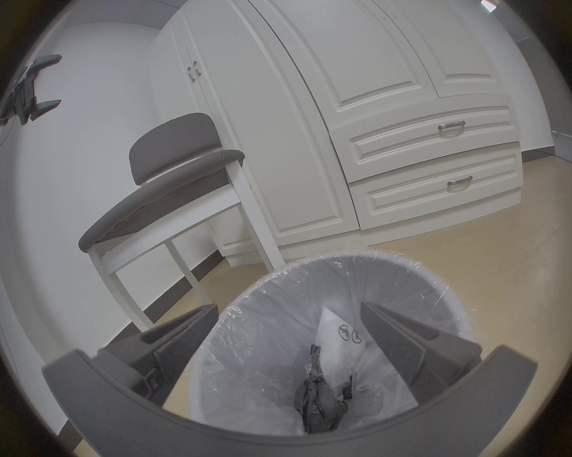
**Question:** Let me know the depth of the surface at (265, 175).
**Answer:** Roughly 23.2 in from the viewpoint.

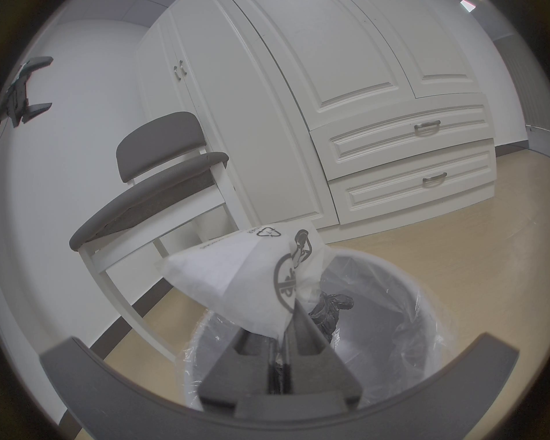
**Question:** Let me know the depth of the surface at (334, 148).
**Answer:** Roughly 17.6 in from the viewpoint.

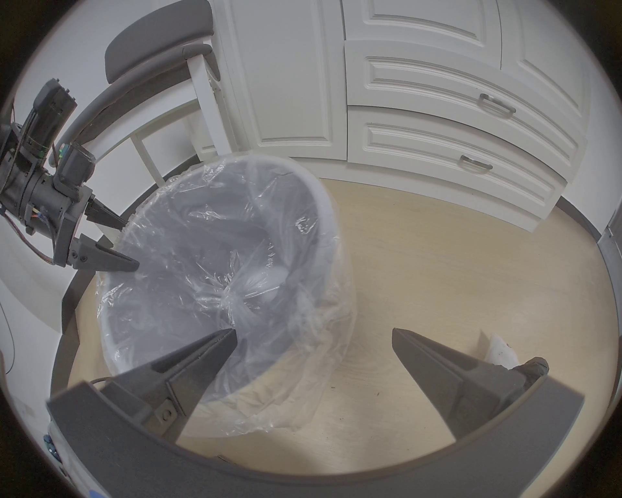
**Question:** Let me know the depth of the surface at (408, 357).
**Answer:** Roughly 2.8 in from the viewpoint.

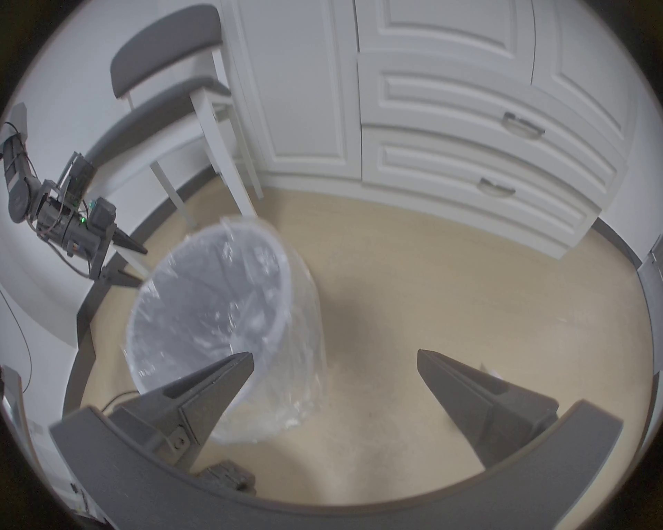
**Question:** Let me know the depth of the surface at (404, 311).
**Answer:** Roughly 14.5 in from the viewpoint.

